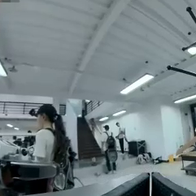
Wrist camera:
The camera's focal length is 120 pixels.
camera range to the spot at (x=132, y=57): 9 ft
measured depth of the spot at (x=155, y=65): 9 ft
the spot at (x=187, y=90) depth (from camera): 13 ft
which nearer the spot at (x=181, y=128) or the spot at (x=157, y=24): the spot at (x=157, y=24)
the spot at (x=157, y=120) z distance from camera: 14 ft
